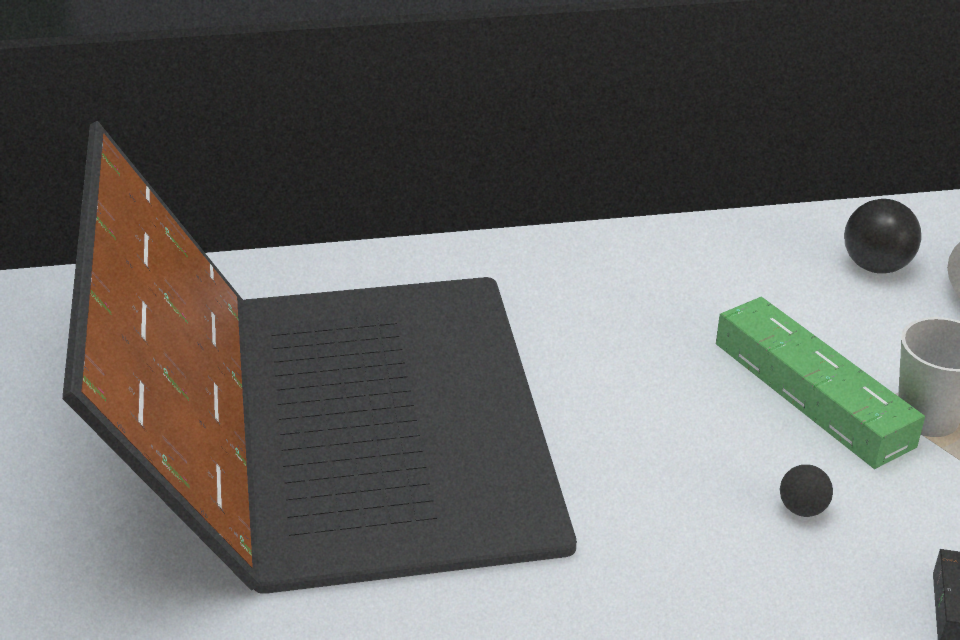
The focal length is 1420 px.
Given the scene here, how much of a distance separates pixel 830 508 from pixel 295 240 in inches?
29.90

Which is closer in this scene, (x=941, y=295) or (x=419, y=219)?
(x=941, y=295)

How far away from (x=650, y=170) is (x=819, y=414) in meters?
0.55

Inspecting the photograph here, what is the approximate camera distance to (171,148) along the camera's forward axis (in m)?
1.54

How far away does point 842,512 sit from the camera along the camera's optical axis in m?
1.09

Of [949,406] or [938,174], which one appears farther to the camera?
[938,174]

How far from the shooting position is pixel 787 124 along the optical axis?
64.89 inches

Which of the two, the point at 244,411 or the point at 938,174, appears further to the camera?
the point at 938,174

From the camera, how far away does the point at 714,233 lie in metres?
1.41

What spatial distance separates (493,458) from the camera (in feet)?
3.68

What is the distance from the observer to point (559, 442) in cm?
115.6

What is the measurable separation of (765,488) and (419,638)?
0.31 meters

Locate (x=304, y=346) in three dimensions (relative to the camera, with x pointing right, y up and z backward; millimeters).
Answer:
(-153, -23, -1237)

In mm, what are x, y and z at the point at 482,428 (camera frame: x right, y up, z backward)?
(2, -88, -1152)

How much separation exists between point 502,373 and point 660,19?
529mm

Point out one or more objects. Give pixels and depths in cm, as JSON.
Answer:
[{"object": "box", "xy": [820, 382], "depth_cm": 116.5}, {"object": "laptop", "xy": [305, 406], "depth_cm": 117.1}]

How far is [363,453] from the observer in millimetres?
1125

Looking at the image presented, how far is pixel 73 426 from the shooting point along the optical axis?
3.833 ft
